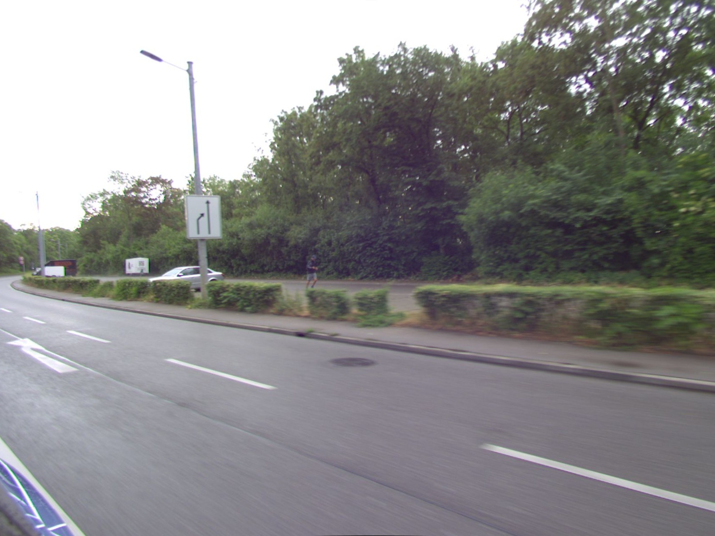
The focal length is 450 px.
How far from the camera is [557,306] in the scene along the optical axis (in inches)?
315

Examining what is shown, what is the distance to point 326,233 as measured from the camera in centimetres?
3810

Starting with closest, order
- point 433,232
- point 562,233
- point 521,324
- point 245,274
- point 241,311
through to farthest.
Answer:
point 521,324
point 241,311
point 562,233
point 433,232
point 245,274

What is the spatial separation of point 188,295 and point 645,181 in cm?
1851

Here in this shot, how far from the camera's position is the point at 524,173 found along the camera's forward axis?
2350 centimetres

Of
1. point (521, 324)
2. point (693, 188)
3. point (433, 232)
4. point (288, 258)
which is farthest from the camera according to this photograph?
point (288, 258)

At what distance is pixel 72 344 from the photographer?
9770mm

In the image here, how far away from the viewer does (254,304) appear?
47.8 feet

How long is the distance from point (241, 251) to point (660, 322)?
42911 millimetres

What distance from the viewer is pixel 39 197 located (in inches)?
1739

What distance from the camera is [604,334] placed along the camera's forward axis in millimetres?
7349

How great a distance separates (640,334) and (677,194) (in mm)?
13456

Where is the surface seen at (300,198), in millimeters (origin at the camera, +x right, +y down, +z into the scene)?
(-5824, -6935, 45779)

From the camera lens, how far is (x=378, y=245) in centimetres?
3267

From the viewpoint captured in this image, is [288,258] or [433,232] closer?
[433,232]

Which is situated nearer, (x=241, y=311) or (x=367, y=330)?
(x=367, y=330)

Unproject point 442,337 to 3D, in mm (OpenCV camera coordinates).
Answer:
(1682, 1337, 8783)

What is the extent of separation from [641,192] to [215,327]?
650 inches

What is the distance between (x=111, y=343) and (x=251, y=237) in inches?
1383

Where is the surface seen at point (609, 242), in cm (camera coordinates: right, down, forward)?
(1076, -104, 1859)

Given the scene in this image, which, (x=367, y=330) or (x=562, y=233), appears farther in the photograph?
(x=562, y=233)

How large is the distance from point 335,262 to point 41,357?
2991 centimetres

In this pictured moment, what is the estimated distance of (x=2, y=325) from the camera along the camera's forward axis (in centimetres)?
1381
